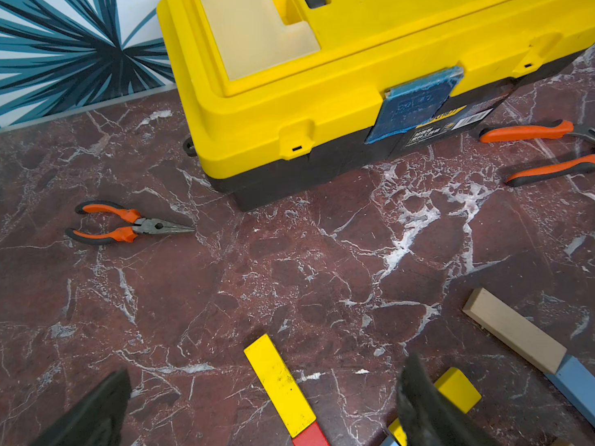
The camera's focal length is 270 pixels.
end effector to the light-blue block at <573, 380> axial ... 11.2 cm
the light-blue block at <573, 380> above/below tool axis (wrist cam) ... down 16.0 cm
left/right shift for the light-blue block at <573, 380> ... right 30.5 cm
